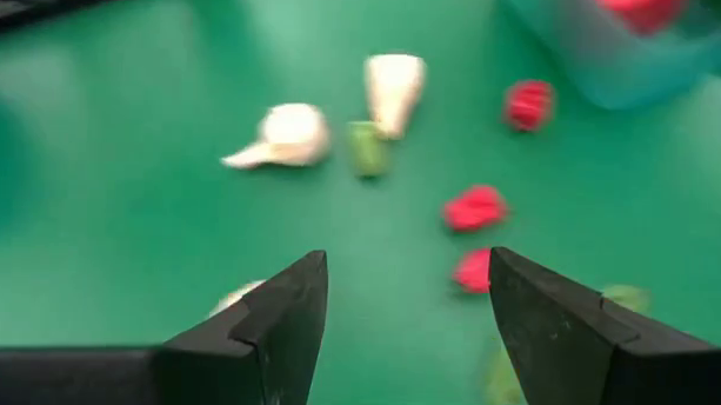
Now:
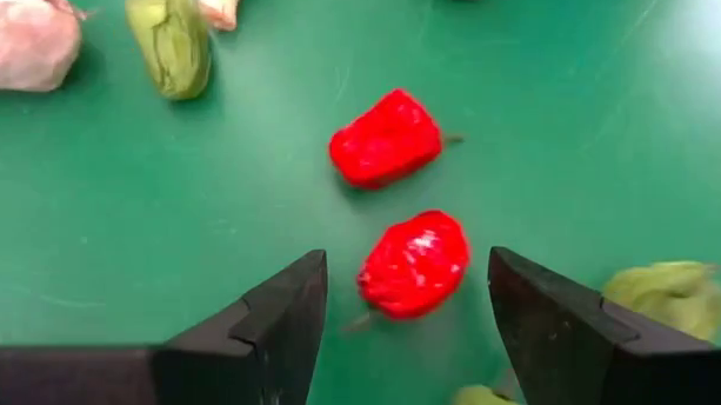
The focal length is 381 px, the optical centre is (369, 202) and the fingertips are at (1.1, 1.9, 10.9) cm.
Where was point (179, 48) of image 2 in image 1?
[375, 152]
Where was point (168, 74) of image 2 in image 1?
[367, 164]
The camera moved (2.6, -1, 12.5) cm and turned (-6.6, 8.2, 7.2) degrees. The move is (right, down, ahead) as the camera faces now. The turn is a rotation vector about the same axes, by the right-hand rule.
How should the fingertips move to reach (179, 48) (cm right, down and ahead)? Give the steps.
Same point in image 1: (375, 152)
Lens distortion: small
Corrected for the turn = (375, 152) rotated by (6.6, -8.2, -7.2) degrees = (310, 109)
Disparity in x = 310 − 179 = 131 px
Pixels from centre = 310 − 369 = -59 px
Depth = (focal length × move right − pixels from centre × move ahead) / disparity = (381 × 2.6 − (-59) × 12.5) / 131 = (990.6 − (-737.5)) / 131 = 1728.1 / 131 = 13.2 cm
Right of the camera = (x − centre x) × depth / focal length = (179 − 369) × 13.2 / 381 = -6.6 cm
Down from the camera = (y − centre y) × depth / focal length = (48 − 202) × 13.2 / 381 = -5.3 cm
Offset = (right, down, depth) − fingertips = (-6.6, -5.3, 13.2) − (1.1, 1.9, 10.9) = (-7.7, -7.2, 2.3) cm
Would the fingertips close on that exact spot? no
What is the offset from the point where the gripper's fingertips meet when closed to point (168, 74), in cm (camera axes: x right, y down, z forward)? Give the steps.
Same point in image 1: (367, 164)
Lens distortion: small
Corrected for the turn = (367, 164) rotated by (6.6, -8.2, -7.2) degrees = (304, 122)
Disparity in x = 304 − 168 = 136 px
Pixels from centre = 304 − 369 = -65 px
Depth = (focal length × move right − pixels from centre × move ahead) / disparity = (381 × 2.6 − (-65) × 12.5) / 136 = (990.6 − (-812.5)) / 136 = 1803.1 / 136 = 13.3 cm
Right of the camera = (x − centre x) × depth / focal length = (168 − 369) × 13.3 / 381 = -7.0 cm
Down from the camera = (y − centre y) × depth / focal length = (74 − 202) × 13.3 / 381 = -4.5 cm
Offset = (right, down, depth) − fingertips = (-7.0, -4.5, 13.3) − (1.1, 1.9, 10.9) = (-8.1, -6.4, 2.4) cm
Would the fingertips close on that exact spot? no
